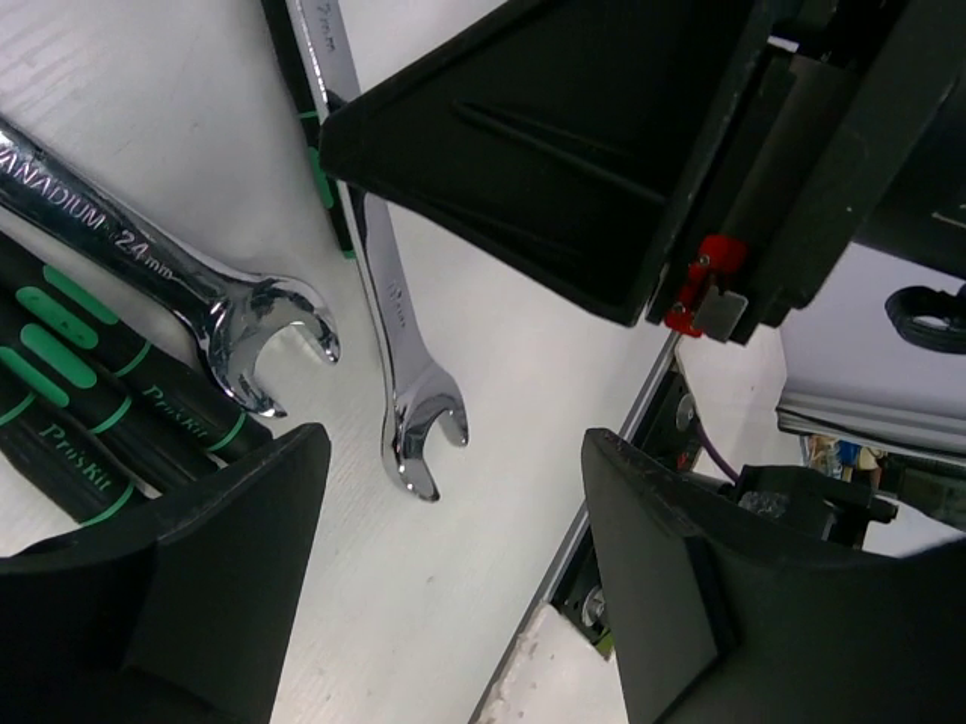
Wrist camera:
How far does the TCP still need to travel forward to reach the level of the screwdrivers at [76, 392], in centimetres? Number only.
0.8

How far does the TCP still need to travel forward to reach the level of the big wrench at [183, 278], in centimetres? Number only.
4.5

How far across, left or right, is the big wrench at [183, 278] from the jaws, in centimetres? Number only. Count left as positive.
+7.9

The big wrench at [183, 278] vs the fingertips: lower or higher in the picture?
higher

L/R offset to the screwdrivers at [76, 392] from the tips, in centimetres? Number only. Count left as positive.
+9.6

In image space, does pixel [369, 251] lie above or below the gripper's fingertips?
above

